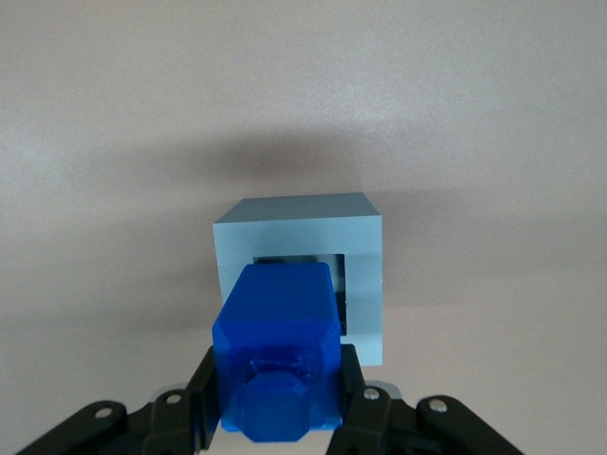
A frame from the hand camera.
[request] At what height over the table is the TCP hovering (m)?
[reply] About 0.133 meters
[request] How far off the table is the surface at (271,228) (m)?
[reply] About 0.078 meters
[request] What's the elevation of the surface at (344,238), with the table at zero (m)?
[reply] About 0.078 meters
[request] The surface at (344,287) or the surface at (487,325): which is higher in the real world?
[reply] The surface at (344,287)
